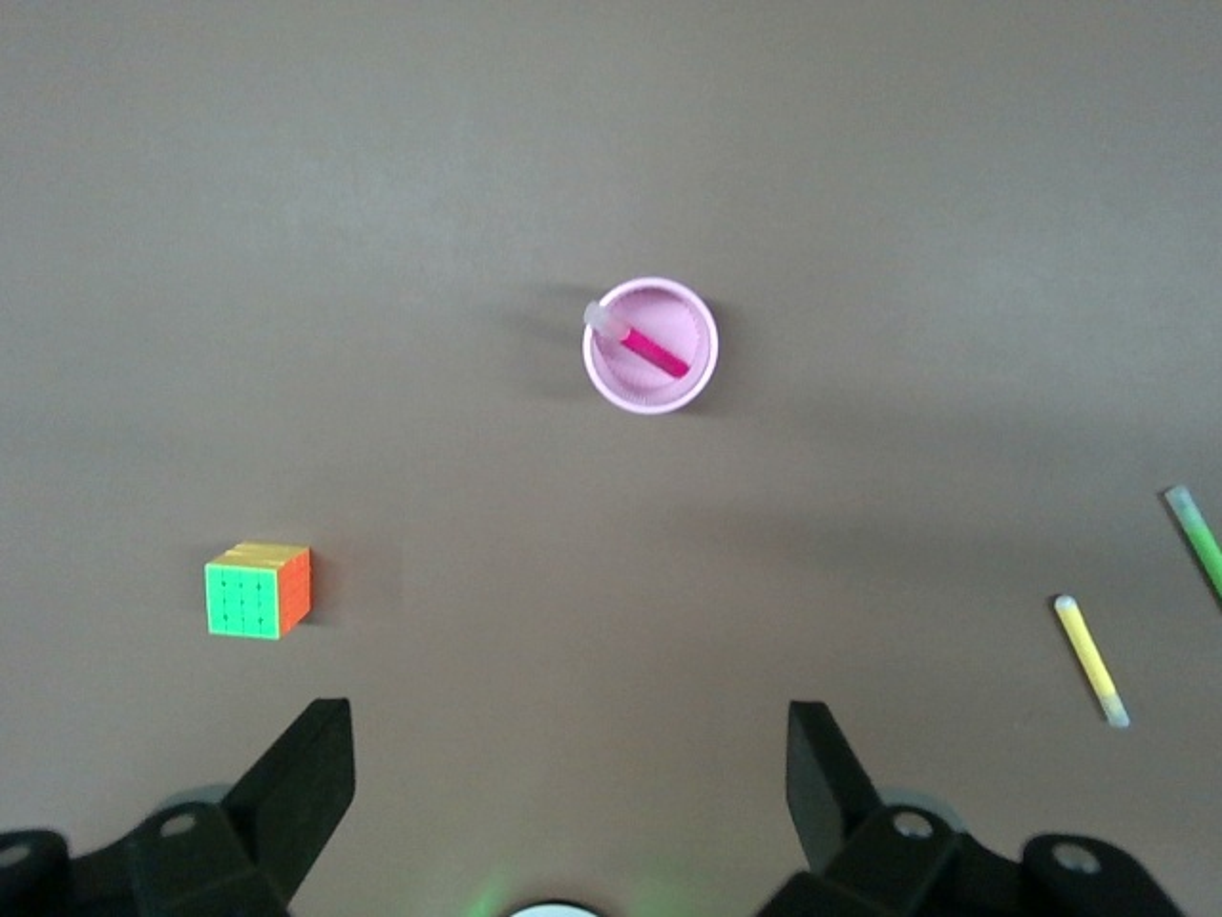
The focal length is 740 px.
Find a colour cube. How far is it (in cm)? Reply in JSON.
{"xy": [256, 587], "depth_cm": 58.7}
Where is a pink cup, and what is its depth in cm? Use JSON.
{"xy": [659, 306], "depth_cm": 57.4}
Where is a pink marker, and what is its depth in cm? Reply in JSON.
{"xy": [600, 319], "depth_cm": 48.1}
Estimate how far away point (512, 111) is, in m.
0.558
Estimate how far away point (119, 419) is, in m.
0.623
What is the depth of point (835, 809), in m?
0.116
